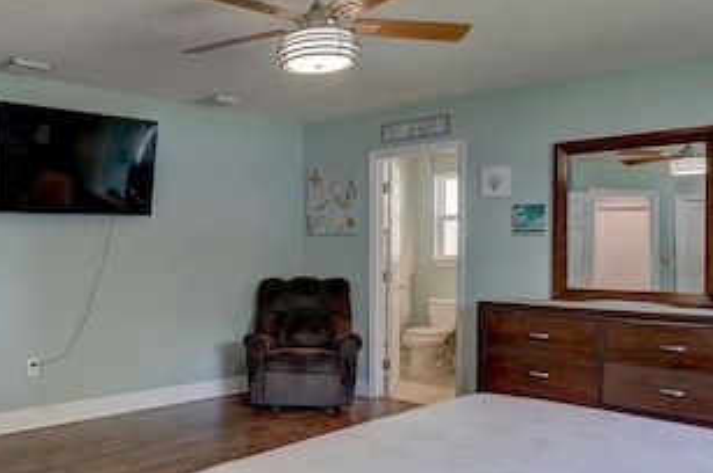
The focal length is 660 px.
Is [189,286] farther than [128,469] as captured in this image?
Yes

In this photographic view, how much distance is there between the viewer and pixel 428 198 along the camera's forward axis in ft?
23.8

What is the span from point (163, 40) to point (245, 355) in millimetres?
2950

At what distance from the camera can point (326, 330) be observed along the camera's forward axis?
18.0 ft

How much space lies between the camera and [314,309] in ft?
18.4

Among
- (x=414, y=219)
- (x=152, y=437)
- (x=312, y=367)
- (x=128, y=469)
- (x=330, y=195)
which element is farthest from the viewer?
(x=414, y=219)

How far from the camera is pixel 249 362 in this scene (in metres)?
4.99

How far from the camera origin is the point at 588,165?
474cm

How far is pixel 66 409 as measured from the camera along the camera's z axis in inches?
168

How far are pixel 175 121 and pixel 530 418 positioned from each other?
353 cm

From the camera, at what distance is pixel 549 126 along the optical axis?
4816 mm

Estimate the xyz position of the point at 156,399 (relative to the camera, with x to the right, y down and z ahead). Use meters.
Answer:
(-1.54, 1.26, 4.85)

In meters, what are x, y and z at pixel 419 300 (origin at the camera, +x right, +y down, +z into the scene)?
(0.60, 0.68, 7.32)

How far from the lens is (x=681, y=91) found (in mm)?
4389

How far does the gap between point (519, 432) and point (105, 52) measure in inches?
114

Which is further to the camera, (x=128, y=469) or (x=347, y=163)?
(x=347, y=163)

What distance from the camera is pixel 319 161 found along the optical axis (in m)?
5.96

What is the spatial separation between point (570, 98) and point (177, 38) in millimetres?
2651

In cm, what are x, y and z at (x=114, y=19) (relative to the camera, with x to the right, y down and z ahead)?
(-119, -107, 308)

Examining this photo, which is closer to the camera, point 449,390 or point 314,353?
point 314,353

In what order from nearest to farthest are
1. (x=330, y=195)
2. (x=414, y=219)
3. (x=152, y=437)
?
(x=152, y=437)
(x=330, y=195)
(x=414, y=219)

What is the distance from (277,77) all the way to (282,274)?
214cm

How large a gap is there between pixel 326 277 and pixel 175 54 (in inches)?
107
